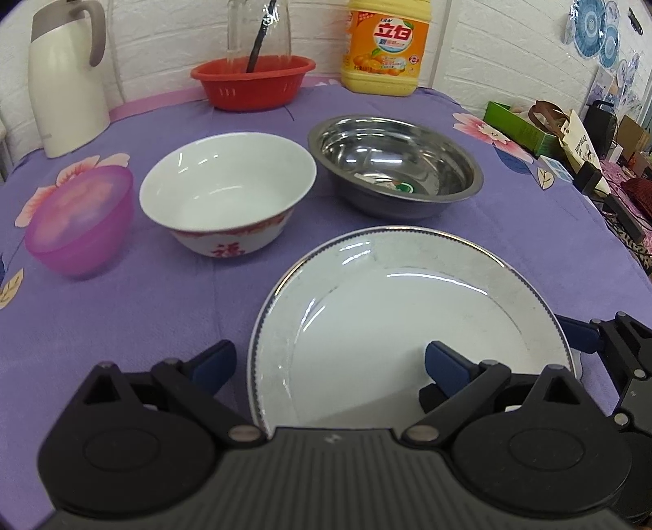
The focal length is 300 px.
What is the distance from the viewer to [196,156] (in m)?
0.193

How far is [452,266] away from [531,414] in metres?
0.133

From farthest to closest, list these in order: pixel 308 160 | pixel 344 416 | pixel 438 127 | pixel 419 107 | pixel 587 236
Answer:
pixel 419 107, pixel 438 127, pixel 587 236, pixel 308 160, pixel 344 416

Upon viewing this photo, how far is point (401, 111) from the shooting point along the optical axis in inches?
16.10

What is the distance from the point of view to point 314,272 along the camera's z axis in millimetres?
158

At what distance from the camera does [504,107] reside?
681 mm

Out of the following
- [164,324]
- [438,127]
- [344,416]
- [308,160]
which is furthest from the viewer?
[438,127]

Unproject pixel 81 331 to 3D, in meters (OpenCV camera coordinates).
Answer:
(-0.161, 0.039, 0.139)

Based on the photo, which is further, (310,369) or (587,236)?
(587,236)

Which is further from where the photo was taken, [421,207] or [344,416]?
[421,207]

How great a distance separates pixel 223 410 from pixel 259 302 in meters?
0.107

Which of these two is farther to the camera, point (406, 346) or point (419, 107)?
point (419, 107)

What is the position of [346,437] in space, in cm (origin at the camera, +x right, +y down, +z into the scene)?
(0.2, 3.6, 5.8)

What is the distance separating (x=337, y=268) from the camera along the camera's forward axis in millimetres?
167

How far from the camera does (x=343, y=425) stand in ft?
0.416

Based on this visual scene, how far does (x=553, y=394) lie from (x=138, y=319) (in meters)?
0.205

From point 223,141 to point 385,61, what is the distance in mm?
374

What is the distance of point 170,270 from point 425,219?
0.192m

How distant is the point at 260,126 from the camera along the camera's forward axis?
330 mm

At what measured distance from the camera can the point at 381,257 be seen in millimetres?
179

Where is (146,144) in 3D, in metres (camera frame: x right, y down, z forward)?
(-0.230, -0.153, 0.293)

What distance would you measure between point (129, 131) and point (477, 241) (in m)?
0.451

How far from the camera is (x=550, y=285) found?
20.7 cm
